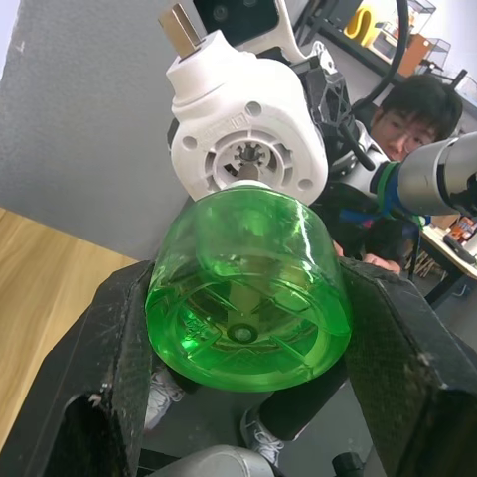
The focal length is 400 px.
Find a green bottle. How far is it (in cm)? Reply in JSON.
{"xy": [247, 305], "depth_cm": 8.5}
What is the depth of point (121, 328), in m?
0.068
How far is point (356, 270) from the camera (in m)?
0.086
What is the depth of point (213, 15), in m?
0.182
